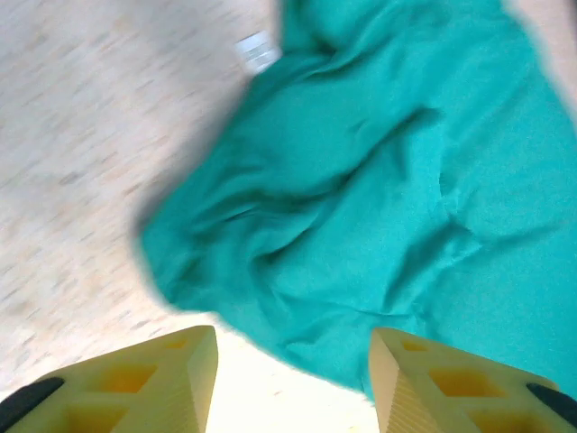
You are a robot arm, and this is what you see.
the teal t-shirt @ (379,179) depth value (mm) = 244
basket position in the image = Basket not visible
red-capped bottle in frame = No
